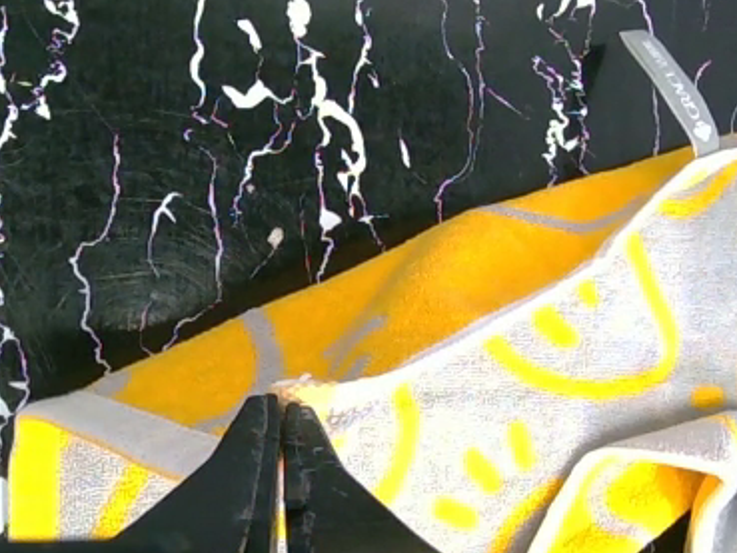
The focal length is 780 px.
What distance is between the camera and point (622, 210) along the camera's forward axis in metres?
0.32

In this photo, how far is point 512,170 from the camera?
1.022ft

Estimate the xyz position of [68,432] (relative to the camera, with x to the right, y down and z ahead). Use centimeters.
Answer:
(-8.4, 4.4, 21.0)

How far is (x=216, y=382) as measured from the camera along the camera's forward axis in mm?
229

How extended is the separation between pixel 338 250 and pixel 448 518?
0.356ft

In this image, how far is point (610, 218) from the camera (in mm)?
314

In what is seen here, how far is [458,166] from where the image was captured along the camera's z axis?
30.0 centimetres

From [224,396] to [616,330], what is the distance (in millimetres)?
177

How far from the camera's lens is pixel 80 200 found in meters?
0.23

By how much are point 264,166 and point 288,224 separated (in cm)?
2.1

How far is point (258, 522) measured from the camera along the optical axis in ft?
0.28

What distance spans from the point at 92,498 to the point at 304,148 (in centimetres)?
13.4

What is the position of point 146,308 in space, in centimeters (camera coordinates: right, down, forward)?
(-7.1, 1.0, 24.4)

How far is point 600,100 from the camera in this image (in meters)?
0.33

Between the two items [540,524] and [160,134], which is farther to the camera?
[540,524]

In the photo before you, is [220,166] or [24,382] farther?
[220,166]

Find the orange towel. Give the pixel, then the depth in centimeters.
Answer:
[552,360], 31.3 centimeters

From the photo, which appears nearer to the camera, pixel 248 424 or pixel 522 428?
pixel 248 424
